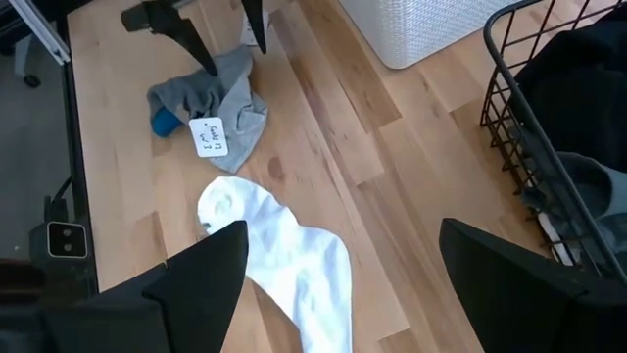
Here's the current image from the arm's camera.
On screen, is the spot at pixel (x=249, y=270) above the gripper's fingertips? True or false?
False.
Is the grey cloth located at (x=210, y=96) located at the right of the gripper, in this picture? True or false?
false
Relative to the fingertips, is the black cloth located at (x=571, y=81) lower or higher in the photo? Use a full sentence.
In the photo, the black cloth located at (x=571, y=81) appears higher than the fingertips.
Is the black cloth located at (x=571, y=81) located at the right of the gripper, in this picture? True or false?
true
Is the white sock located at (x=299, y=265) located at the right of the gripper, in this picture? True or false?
false
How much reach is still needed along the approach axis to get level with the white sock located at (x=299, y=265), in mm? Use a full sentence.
Projected onto the approach axis, the distance from the fingertips to the white sock located at (x=299, y=265) comes to 172 mm.
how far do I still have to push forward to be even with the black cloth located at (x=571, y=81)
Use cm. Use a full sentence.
Counting only the direction the gripper points, the black cloth located at (x=571, y=81) is ahead of the jaw tips by 13.9 cm.
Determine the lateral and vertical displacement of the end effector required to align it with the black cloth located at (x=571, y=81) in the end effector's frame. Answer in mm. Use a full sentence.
To line the gripper up with the black cloth located at (x=571, y=81) in its own frame, it should move 169 mm right and 41 mm up.
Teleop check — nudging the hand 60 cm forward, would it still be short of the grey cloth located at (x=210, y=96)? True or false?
false
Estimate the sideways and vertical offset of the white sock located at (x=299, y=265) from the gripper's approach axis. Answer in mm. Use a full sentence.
The alignment correction needed for the white sock located at (x=299, y=265) in gripper coordinates is 31 mm left and 138 mm down.
